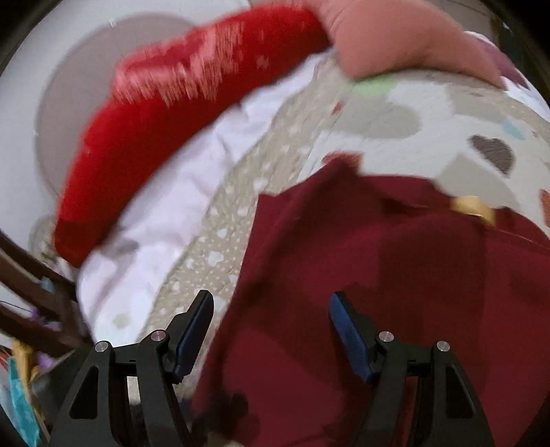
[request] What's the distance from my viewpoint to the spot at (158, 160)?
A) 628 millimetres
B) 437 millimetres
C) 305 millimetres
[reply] C
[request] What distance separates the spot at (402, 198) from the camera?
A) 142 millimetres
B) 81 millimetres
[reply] A
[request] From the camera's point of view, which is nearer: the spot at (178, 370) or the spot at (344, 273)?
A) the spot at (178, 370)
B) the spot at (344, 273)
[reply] A
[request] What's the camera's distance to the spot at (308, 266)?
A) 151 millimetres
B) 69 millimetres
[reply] A
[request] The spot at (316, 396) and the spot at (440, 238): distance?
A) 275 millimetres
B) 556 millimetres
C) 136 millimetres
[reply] C
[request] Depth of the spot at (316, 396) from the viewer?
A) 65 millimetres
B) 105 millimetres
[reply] B
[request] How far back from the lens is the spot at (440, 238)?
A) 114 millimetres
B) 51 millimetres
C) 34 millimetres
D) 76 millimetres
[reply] A
